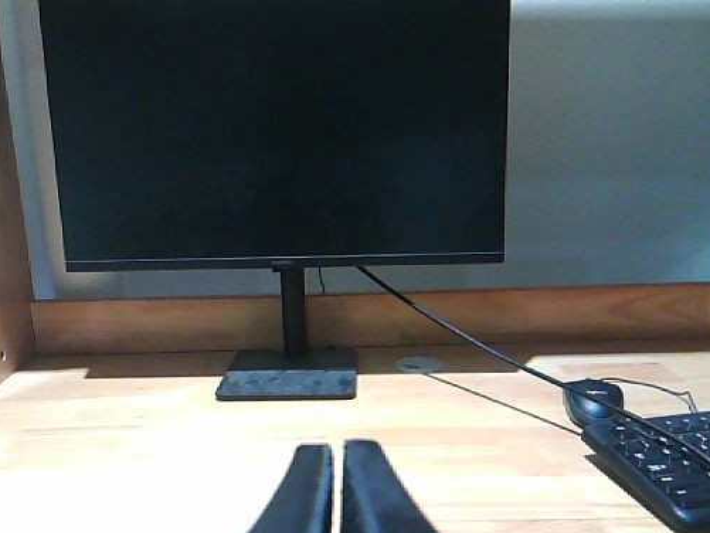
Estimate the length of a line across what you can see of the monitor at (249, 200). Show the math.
Physical size ~ 54.6 cm
Edges: (58, 200), (503, 200)
Size in the image = 503 - 58 = 445 px
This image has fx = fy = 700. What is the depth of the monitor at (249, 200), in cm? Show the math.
Depth = focal length * physical size / size in the image = 700 * 54.6 / 445 = 85.9 cm
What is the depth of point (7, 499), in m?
0.63
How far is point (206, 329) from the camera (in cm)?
102.1
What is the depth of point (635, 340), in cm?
106.6
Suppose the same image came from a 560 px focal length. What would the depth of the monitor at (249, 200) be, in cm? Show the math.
Depth = focal length * physical size / size in the image = 560 * 54.6 / 445 = 68.7 cm
